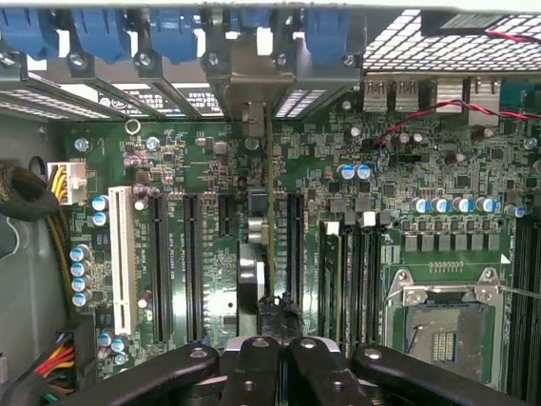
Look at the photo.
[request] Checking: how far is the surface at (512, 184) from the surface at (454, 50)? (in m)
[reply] 0.120
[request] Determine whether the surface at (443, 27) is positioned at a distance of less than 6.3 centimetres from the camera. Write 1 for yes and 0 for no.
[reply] 0
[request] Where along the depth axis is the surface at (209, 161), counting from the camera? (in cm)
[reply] 22.1
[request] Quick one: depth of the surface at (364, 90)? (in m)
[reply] 0.207
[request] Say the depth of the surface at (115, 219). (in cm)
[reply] 20.9
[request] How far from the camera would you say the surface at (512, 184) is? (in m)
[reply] 0.234
